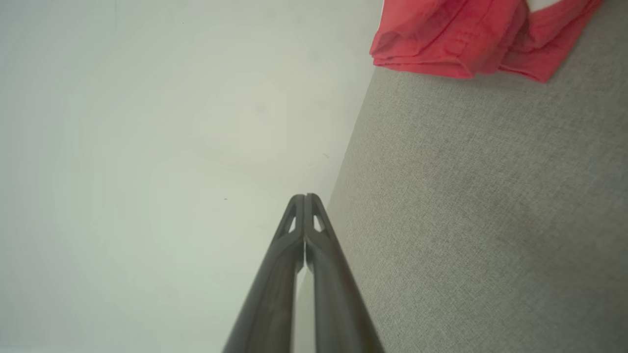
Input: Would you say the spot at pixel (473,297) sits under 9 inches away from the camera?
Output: yes
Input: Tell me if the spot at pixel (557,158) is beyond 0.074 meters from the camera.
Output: yes
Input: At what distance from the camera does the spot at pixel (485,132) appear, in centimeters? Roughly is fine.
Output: 18 centimeters
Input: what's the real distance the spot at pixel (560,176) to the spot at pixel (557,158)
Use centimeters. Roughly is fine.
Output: 1 centimeter
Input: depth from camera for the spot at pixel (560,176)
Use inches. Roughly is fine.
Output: 5 inches
